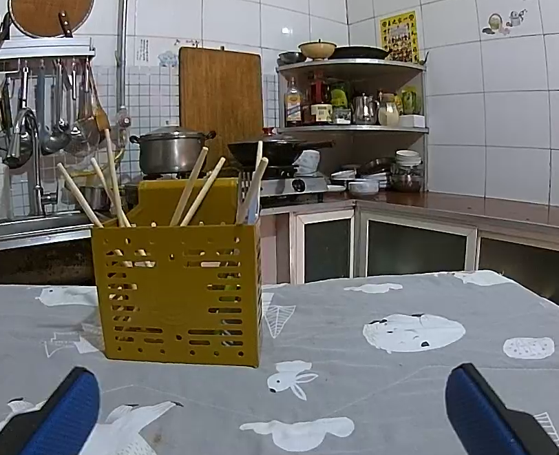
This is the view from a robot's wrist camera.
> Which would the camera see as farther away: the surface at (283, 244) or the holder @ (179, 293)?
the surface at (283, 244)
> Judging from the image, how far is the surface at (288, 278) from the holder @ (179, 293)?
approximately 4.0 feet
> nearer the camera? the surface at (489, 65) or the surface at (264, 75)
the surface at (489, 65)
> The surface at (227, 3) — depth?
approximately 6.2 feet
